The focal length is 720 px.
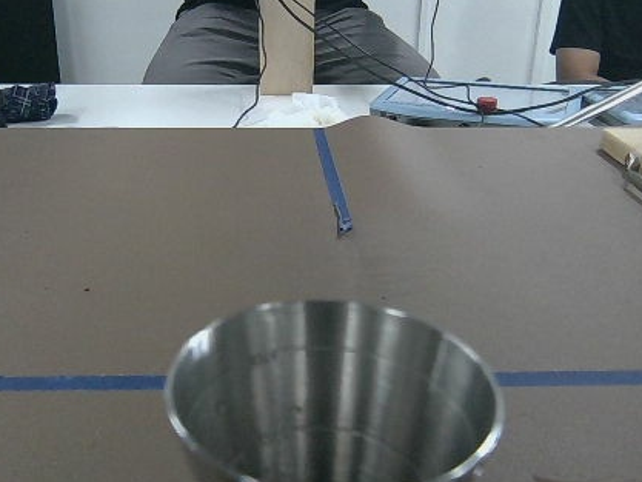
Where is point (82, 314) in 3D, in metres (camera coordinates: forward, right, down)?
(0.351, -0.118, 0.037)

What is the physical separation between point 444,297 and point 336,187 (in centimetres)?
17.3

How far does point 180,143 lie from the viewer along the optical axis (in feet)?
2.031

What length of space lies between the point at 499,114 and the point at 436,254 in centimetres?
65.2

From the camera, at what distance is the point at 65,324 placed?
0.341 m

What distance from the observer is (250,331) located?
12.6cm

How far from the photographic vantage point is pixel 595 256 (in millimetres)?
429

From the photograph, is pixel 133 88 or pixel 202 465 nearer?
pixel 202 465

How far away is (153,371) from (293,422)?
0.186 meters

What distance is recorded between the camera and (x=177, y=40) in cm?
144.8

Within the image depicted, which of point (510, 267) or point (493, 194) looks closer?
point (510, 267)

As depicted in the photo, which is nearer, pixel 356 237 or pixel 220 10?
pixel 356 237

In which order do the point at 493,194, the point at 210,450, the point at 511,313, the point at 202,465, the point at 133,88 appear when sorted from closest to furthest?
1. the point at 202,465
2. the point at 210,450
3. the point at 511,313
4. the point at 493,194
5. the point at 133,88

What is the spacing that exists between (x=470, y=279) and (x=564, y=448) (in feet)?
0.448

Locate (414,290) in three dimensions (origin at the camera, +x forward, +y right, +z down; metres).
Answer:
(0.383, 0.049, 0.026)

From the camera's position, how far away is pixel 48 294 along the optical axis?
1.206ft

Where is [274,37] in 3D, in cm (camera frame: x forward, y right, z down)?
(121.4, -7.9, -34.8)

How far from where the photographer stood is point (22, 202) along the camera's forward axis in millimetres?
485

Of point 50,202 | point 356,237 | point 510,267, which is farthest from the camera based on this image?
point 50,202

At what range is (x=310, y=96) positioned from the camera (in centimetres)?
122.5

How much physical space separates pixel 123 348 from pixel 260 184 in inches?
9.13

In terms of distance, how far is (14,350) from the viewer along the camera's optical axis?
31.9 centimetres

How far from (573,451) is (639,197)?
30.1 centimetres
